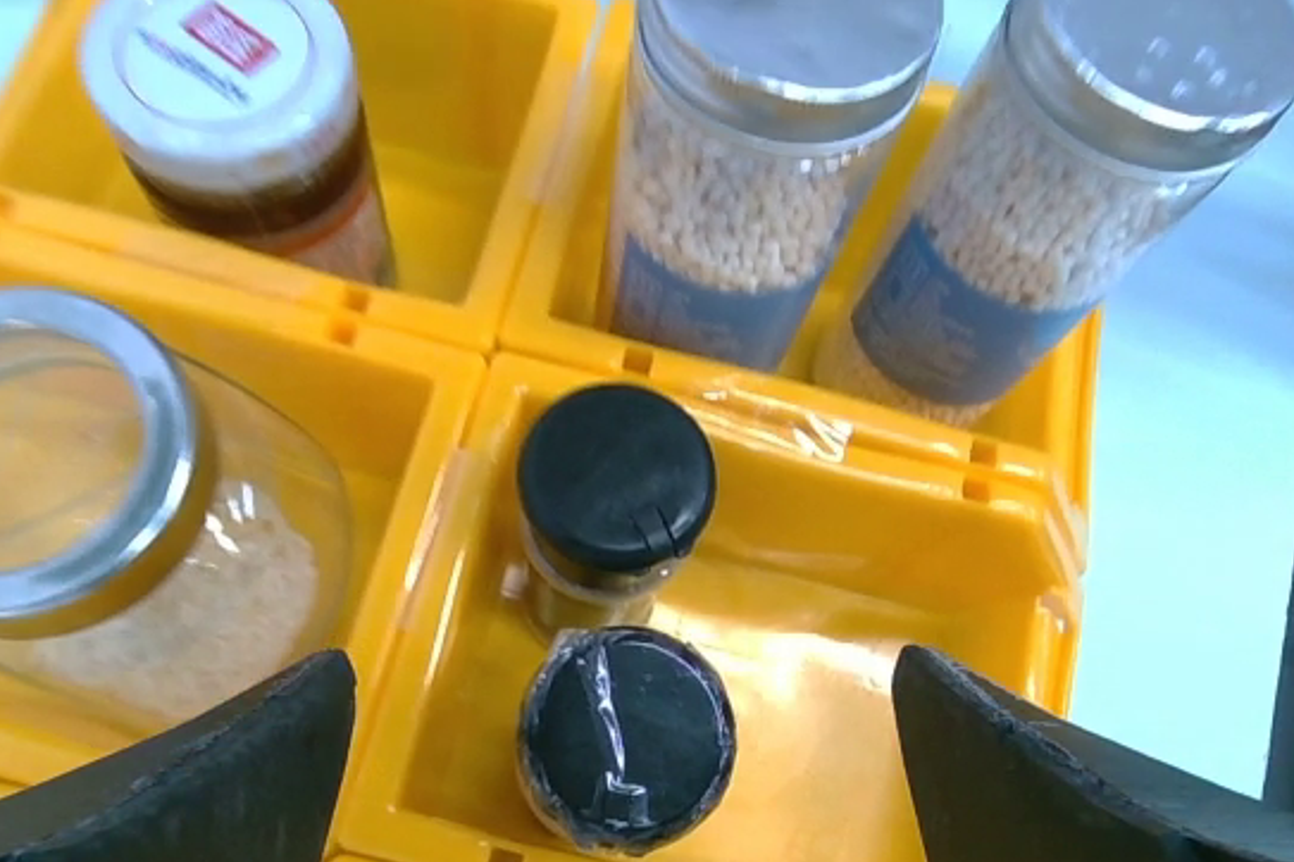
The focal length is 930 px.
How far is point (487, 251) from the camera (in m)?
0.235
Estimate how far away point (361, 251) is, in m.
0.268
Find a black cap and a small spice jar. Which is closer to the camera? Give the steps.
Black cap: pixel (616, 463), depth ≈ 19.0 cm
Small spice jar: pixel (225, 86), depth ≈ 21.7 cm
Depths: 19.0 < 21.7
Closer to the camera: black cap
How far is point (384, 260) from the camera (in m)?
0.290
